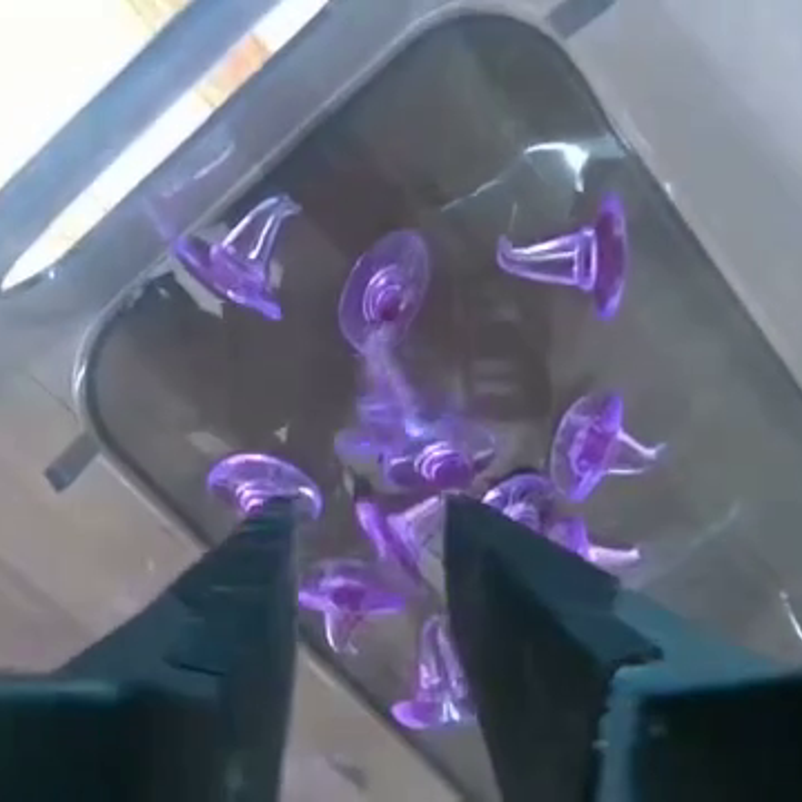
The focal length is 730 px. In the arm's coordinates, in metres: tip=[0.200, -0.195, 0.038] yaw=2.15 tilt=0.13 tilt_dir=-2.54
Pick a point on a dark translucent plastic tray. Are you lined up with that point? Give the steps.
Dark translucent plastic tray: pixel (326, 475)
Spot straight below the gripper: (362, 435)
Gap right in the image ~ -0.008 m
Gap up in the image ~ -0.009 m
Image right, in the arm's axes = (cos(yaw), sin(yaw)) = (cos(2.15), sin(2.15)) = (-0.547, 0.837)
Image up, in the arm's axes = (-sin(yaw), cos(yaw)) = (-0.837, -0.547)
Move = gap right * image right + gap up * image up = -0.008 * (-0.547, 0.837) + (-0.009) * (-0.837, -0.547) = (0.012, -0.002) m
Goal = tip + move = (0.200, -0.195) + (0.012, -0.002) = (0.212, -0.197) m
Distance to move = sqrt(0.012**2 + (-0.002)**2) = 0.012 m
Lined up (within 0.02 m)? 0.012 < 0.02, so yes
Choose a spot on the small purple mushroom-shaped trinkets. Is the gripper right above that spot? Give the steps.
Small purple mushroom-shaped trinkets: pixel (433, 466)
Spot straight below the gripper: (362, 435)
Gap right in the image ~ 0.016 m
Gap up in the image ~ -0.007 m
Image right, in the arm's axes = (cos(yaw), sin(yaw)) = (cos(2.15), sin(2.15)) = (-0.547, 0.837)
Image up, in the arm's axes = (-sin(yaw), cos(yaw)) = (-0.837, -0.547)
Move = gap right * image right + gap up * image up = 0.016 * (-0.547, 0.837) + (-0.007) * (-0.837, -0.547) = (-0.003, 0.017) m
Goal = tip + move = (0.200, -0.195) + (-0.003, 0.017) = (0.197, -0.178) m
Distance to move = sqrt((-0.003)**2 + 0.017**2) = 0.017 m
Lined up (within 0.02 m)? 0.017 < 0.02, so yes
